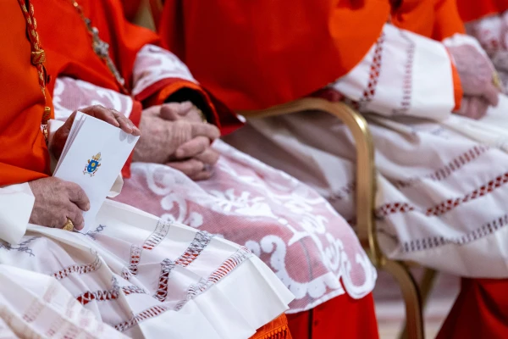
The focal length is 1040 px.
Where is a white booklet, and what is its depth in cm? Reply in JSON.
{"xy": [94, 159], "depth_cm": 144.7}
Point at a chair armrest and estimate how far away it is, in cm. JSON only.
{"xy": [361, 162], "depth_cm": 194.3}
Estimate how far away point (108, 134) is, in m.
1.443
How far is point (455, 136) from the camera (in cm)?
197.2
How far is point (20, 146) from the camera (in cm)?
143.1
